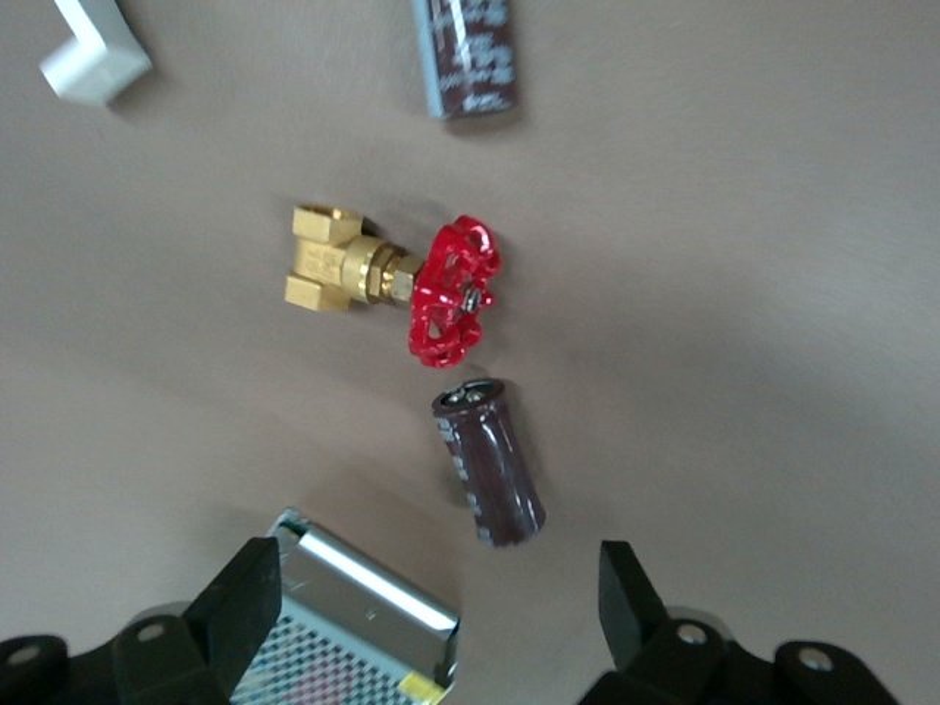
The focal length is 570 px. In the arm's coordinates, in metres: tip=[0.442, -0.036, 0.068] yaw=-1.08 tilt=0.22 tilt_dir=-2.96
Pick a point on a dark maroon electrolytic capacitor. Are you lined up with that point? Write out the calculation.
Dark maroon electrolytic capacitor: pixel (472, 411)
Where the gripper would land: (457, 480)
Gap right in the image ≈ 0.006 m
Gap up in the image ≈ 0.028 m
Image right, in the arm's axes = (cos(yaw), sin(yaw)) = (cos(-1.08), sin(-1.08)) = (0.471, -0.882)
Image up, in the arm's axes = (-sin(yaw), cos(yaw)) = (0.882, 0.471)
Move = gap right × image right + gap up × image up = 0.006 × (0.471, -0.882) + 0.028 × (0.882, 0.471) = (0.028, 0.008) m
Goal = tip + move = (0.442, -0.036) + (0.028, 0.008) = (0.470, -0.028) m
Length of the move = √(0.028² + 0.008²) = 0.029 m
Lined up (within 0.02 m)? 0.029 ≥ 0.02, so no
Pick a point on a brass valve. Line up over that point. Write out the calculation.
Brass valve: pixel (344, 265)
Where the gripper would land: (457, 480)
Gap right in the image ≈ -0.037 m
Gap up in the image ≈ 0.082 m
Image right, in the arm's axes = (cos(yaw), sin(yaw)) = (cos(-1.08), sin(-1.08)) = (0.471, -0.882)
Image up, in the arm's axes = (-sin(yaw), cos(yaw)) = (0.882, 0.471)
Move = gap right × image right + gap up × image up = -0.037 × (0.471, -0.882) + 0.082 × (0.882, 0.471) = (0.055, 0.071) m
Goal = tip + move = (0.442, -0.036) + (0.055, 0.071) = (0.497, 0.035) m
Length of the move = √(0.055² + 0.071²) = 0.090 m
Already lined up (within 0.02 m)? 0.090 ≥ 0.02, so no
